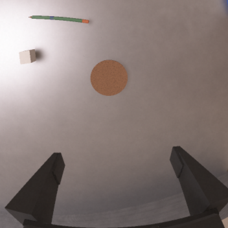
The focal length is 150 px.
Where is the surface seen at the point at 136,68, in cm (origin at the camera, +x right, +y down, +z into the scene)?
(5.2, -10.5, 34.0)

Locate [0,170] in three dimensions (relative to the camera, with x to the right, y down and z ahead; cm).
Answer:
(-48.5, 25.0, 50.5)

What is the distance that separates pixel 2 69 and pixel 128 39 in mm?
327

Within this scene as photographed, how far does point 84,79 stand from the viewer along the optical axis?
1.140 feet

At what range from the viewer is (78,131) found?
0.416 metres

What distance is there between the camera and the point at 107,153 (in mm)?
462

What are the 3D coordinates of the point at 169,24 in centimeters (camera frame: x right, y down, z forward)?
(12.6, -20.2, 29.1)

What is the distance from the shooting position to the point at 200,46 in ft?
1.033

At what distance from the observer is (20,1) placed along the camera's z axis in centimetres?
24.0

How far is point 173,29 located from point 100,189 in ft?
1.930

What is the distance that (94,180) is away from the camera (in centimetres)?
52.6

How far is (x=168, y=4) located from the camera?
267mm

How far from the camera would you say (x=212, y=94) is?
0.381m

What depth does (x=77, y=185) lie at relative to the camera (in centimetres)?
53.8
